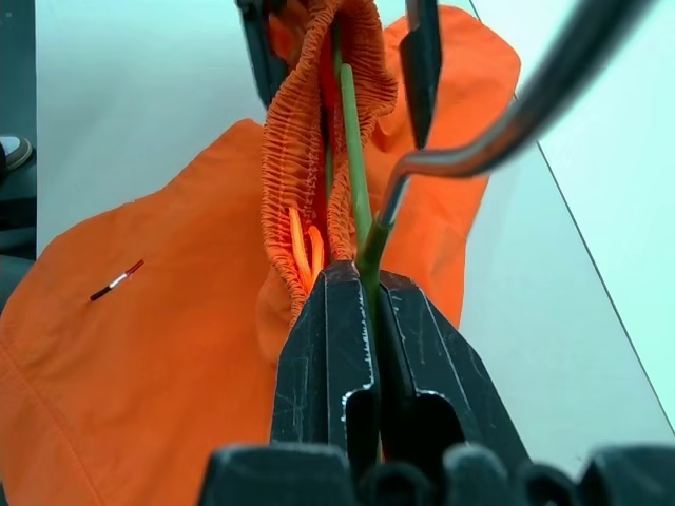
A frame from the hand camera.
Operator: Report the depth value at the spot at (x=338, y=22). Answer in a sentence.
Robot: I'd say 5.8 in.
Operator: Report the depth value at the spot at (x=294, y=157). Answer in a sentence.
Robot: I'd say 5.6 in.
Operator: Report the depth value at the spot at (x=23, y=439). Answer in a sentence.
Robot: I'd say 8.1 in.
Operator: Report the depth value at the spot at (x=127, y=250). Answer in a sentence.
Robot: I'd say 9.6 in.
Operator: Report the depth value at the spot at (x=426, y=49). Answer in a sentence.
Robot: I'd say 6.8 in.
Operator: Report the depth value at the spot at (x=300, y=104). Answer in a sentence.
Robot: I'd say 5.6 in.
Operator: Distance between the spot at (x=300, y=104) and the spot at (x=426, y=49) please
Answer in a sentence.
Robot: That's roughly 2.6 in.
